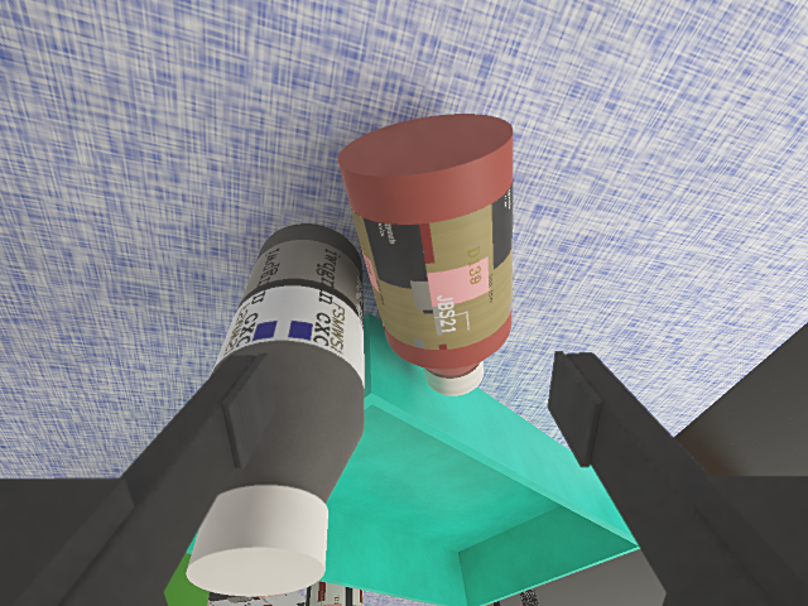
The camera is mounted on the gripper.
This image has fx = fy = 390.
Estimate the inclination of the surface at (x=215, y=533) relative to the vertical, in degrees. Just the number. 0
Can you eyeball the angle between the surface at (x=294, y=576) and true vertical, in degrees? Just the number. 90
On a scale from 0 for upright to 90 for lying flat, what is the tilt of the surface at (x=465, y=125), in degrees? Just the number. 0
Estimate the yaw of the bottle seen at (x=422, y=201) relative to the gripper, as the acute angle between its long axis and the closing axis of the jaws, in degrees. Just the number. 81
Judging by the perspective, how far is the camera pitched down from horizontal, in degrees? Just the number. 52
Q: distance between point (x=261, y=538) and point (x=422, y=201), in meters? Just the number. 0.09
